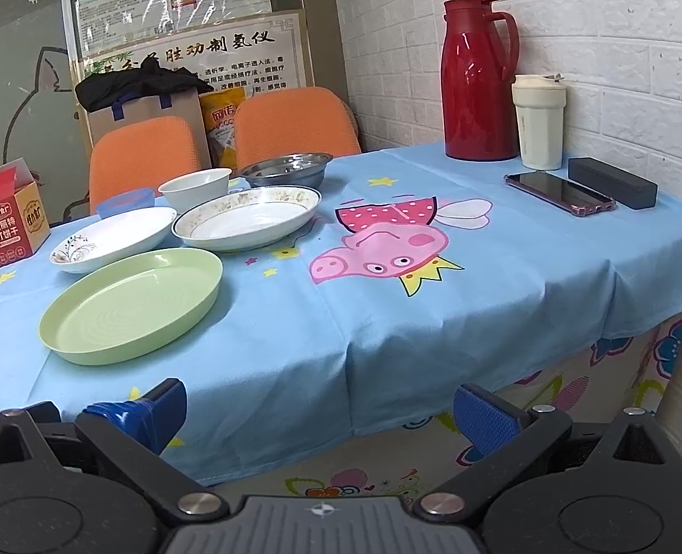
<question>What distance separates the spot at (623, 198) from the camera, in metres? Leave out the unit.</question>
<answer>0.439</answer>
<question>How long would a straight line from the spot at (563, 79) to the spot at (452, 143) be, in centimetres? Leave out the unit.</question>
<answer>24.7</answer>
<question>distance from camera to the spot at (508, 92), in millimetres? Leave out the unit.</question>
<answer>642</answer>
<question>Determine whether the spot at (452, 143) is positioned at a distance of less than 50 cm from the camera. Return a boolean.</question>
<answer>false</answer>
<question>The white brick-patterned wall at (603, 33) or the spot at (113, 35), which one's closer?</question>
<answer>white brick-patterned wall at (603, 33)</answer>
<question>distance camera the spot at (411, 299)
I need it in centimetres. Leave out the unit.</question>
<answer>31.4</answer>
